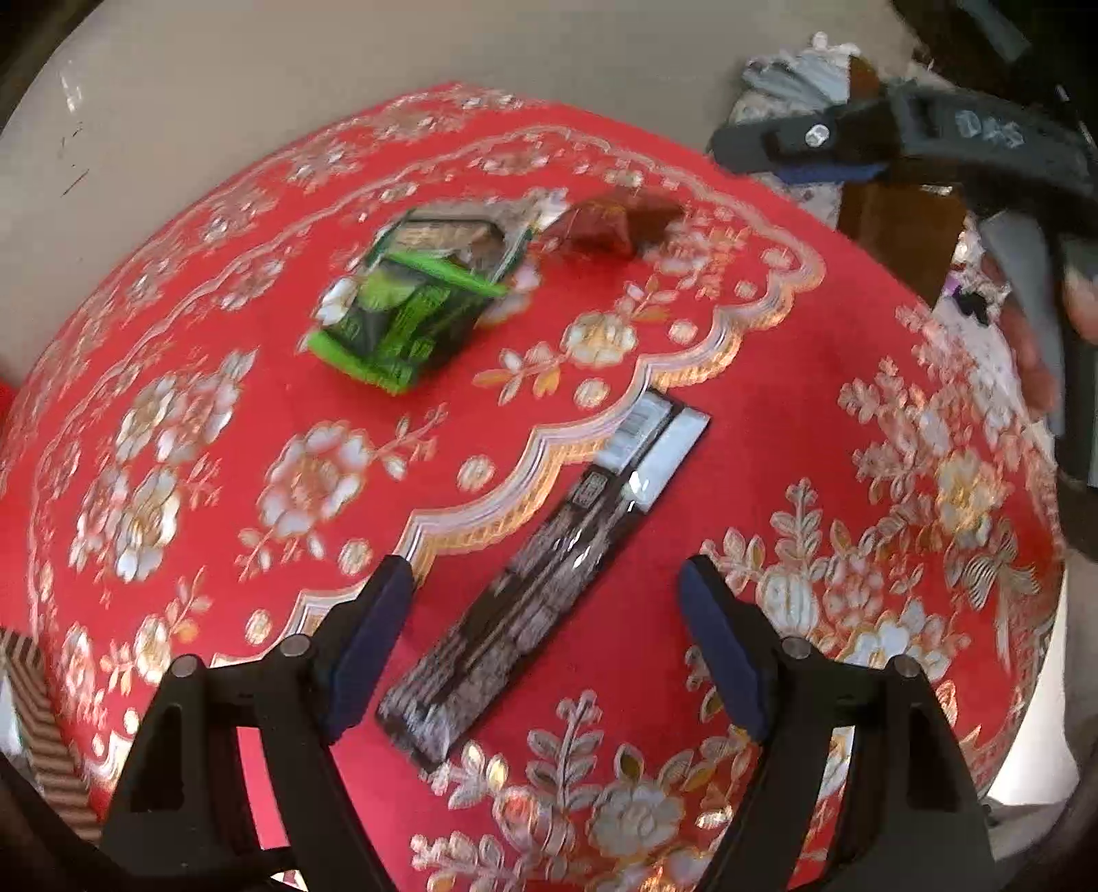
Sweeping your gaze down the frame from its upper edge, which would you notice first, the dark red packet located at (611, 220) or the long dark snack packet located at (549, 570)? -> the dark red packet
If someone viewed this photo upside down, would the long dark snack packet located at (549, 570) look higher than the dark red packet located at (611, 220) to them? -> yes
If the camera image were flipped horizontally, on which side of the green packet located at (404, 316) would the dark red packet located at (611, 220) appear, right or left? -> left
